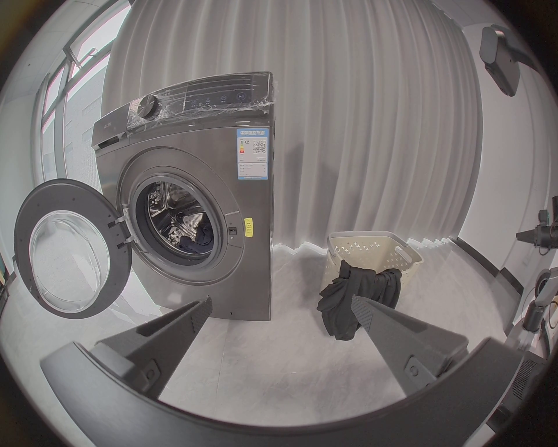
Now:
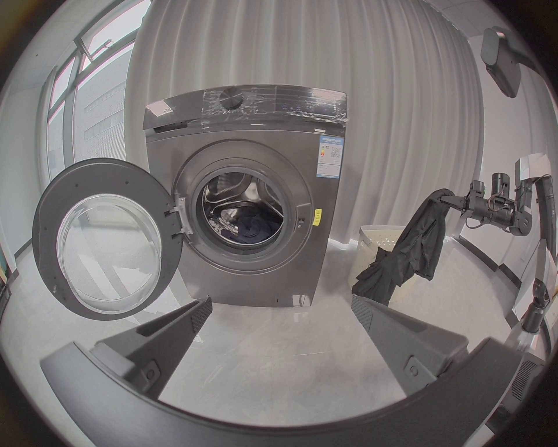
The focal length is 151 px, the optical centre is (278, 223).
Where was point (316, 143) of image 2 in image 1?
[233, 139]
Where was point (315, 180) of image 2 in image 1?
[238, 185]
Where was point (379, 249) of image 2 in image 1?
[343, 262]
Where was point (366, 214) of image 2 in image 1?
[347, 216]
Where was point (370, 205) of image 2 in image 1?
[351, 207]
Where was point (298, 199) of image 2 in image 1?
[224, 207]
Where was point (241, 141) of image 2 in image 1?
[160, 148]
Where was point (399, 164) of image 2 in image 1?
[384, 161]
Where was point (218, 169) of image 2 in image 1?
[146, 179]
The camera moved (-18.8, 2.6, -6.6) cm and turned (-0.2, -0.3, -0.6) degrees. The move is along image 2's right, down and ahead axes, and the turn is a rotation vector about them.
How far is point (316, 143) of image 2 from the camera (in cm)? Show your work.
Same point in image 1: (233, 139)
Lens distortion: too large to triangulate
Depth by eye: about 35.4 cm
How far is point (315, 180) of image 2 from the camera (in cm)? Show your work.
Same point in image 1: (238, 185)
Lens distortion: small
Without the rotation = (238, 185) rotated by (0.2, 0.3, 0.6) degrees = (239, 184)
Disparity in x = 239 - 315 = -76 px
Pixels from centre = 239 - 278 = -39 px
Depth = (focal length * move right - pixels from centre * move ahead) / disparity = (151 * (-18.8) - (-39) * (-6.6)) / (-76) = (-2838.8 - 257.4) / (-76) = -3096.2 / (-76) = 40.7 cm
